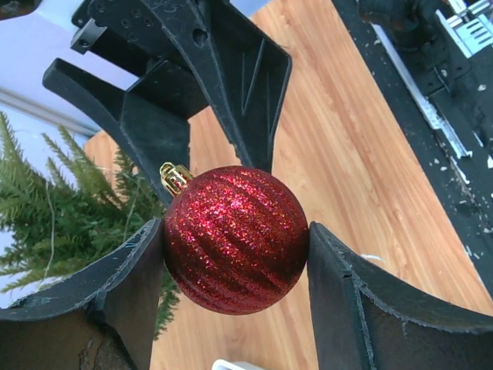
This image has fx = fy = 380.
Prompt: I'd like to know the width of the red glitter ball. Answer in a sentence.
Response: A gripper closing on the red glitter ball needs an opening of about 0.050 meters.

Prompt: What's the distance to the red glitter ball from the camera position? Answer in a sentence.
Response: The red glitter ball has a depth from the camera of 0.127 meters.

